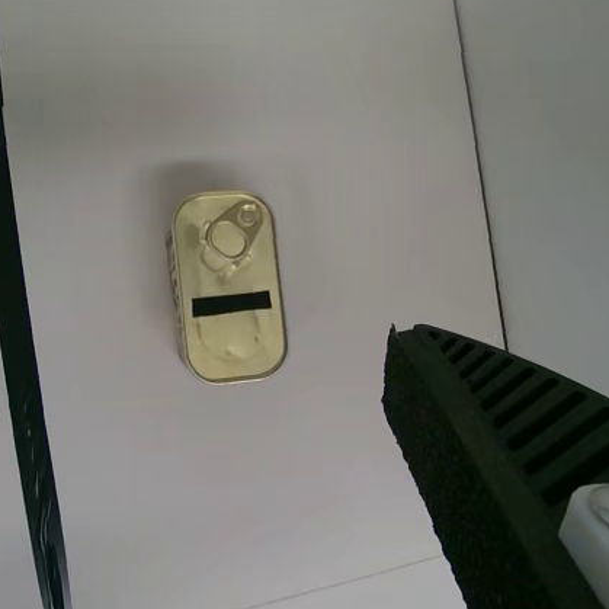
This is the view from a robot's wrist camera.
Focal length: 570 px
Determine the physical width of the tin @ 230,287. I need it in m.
Somewhere near 0.058 m.

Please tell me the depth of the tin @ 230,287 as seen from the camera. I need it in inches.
Depth: 12.0 in.

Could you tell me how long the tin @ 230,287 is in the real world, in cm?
I make the tin @ 230,287 about 10.1 cm.

